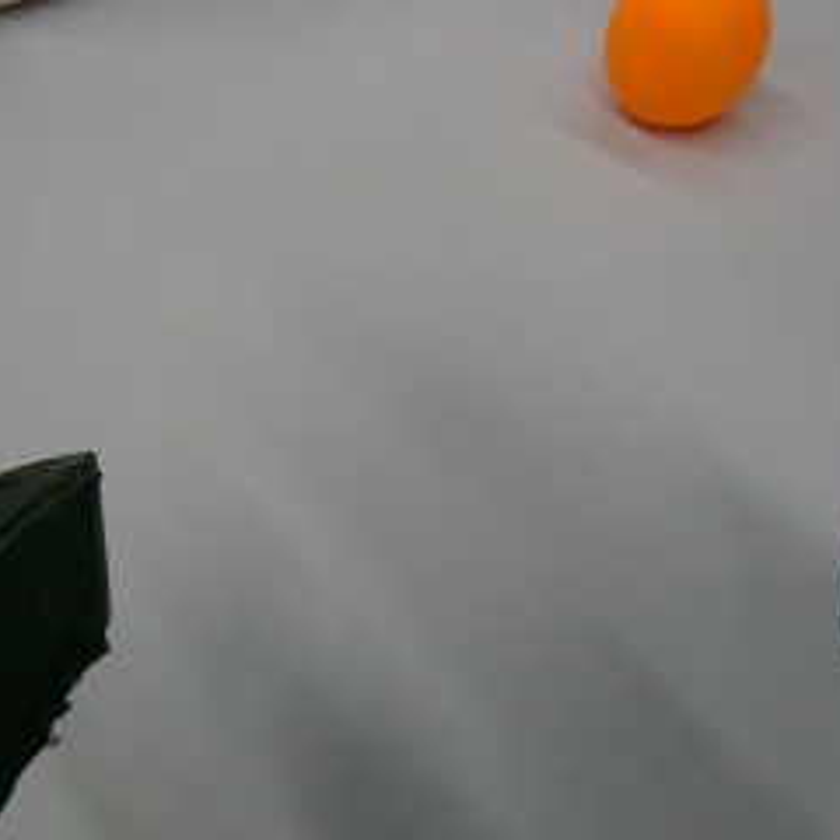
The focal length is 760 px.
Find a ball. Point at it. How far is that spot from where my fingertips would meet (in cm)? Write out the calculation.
Where the fingertips would meet: at (458, 464), depth ≈ 11.2 cm
Ball: at (691, 57), depth ≈ 18.2 cm
Ahead = object depth - fingertip depth = 18.2 - 11.2 = 7.0 cm
Right of the fingertips ≈ 6.2 cm
Down from the fingertips ≈ -9.4 cm
Straight-line distance = √(ahead² + right² + down²) = √(7.0² + 6.2² + (-9.4)²) = 13.3 cm
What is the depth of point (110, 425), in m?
0.159
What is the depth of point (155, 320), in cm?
17.6
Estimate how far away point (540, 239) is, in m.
0.182
